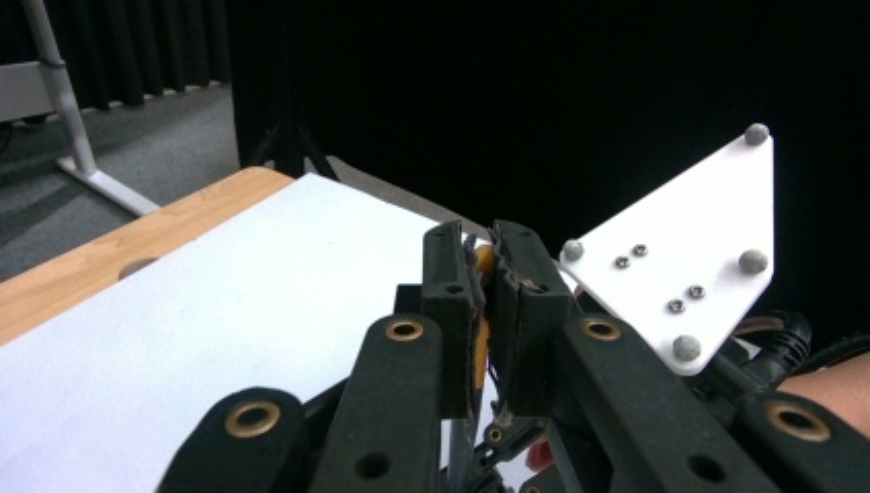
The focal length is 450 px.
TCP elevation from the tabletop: 24 centimeters
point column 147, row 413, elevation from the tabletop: 0 centimeters
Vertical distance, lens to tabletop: 32 centimeters
